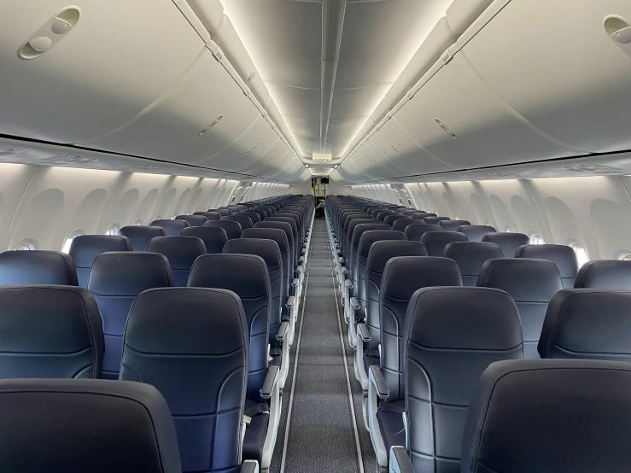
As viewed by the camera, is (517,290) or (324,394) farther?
(324,394)

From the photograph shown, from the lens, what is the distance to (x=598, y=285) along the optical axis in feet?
10.5

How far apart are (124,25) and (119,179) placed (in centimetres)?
647

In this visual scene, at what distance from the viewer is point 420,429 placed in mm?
2250

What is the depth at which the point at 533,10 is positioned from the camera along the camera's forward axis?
230cm

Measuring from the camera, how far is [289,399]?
427 cm

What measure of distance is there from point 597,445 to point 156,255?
9.29ft

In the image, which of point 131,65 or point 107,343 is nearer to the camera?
point 131,65

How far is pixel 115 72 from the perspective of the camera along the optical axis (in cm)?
285

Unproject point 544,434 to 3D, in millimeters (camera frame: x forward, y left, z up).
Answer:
(1195, -596, -515)

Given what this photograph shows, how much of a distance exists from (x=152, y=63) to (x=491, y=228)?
5.89 m

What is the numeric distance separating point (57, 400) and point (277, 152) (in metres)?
12.2

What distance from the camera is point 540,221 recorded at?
7.80 meters

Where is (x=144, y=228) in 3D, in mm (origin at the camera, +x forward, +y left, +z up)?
(6059, 2254, 107)

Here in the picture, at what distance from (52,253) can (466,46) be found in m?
3.32

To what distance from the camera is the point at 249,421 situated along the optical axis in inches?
104

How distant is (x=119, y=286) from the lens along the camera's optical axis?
3316 mm

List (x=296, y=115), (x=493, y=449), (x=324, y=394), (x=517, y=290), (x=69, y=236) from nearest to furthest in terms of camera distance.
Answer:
(x=493, y=449), (x=517, y=290), (x=324, y=394), (x=69, y=236), (x=296, y=115)

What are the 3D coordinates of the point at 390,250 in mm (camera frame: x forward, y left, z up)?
(4348, -712, -133)

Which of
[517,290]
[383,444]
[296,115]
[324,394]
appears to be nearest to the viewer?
[383,444]

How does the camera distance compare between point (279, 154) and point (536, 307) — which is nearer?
point (536, 307)

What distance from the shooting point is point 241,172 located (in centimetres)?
1330

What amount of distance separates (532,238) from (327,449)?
6598mm
